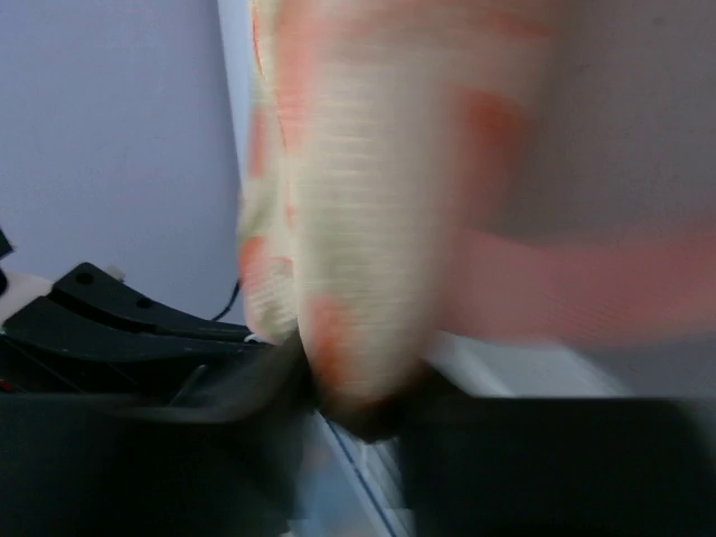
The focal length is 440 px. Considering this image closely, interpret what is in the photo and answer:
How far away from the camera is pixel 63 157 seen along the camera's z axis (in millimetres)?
612

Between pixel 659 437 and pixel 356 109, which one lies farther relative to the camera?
pixel 356 109

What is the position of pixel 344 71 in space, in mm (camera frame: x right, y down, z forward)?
(-4, -45, 102)

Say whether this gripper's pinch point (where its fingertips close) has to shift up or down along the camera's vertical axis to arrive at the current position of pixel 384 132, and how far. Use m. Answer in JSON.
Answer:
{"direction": "up", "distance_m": 0.049}

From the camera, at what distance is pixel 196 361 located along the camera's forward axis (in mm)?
193

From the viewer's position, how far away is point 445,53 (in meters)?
0.104

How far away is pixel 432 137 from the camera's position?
10.3 cm

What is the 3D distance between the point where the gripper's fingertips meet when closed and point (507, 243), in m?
0.065

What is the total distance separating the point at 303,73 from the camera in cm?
10.5

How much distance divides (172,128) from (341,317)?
0.660 meters

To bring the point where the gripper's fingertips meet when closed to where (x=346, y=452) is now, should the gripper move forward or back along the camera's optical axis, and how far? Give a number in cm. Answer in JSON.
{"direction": "forward", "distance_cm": 23.7}

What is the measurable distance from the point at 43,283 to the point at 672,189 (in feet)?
0.854

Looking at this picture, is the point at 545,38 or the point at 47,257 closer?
the point at 545,38

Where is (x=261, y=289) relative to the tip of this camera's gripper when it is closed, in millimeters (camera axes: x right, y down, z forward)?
(-35, -10, 25)

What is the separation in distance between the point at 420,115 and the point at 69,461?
0.092 metres

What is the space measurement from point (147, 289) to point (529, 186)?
698 mm

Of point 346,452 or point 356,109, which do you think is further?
point 346,452

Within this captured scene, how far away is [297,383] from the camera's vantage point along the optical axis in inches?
3.59

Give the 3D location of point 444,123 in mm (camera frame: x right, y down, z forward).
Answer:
(19, -34, 105)

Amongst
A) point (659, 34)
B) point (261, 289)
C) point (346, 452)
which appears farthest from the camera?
point (346, 452)

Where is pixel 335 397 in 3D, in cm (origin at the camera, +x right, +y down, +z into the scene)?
(-0.7, 3.0, 10.2)

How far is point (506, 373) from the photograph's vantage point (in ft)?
0.582

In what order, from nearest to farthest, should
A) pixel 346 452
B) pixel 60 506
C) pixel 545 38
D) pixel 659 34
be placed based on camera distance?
pixel 60 506
pixel 659 34
pixel 545 38
pixel 346 452

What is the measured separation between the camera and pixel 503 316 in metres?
0.171

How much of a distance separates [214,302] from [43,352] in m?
0.588

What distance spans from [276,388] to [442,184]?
0.190ft

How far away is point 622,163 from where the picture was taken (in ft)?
0.375
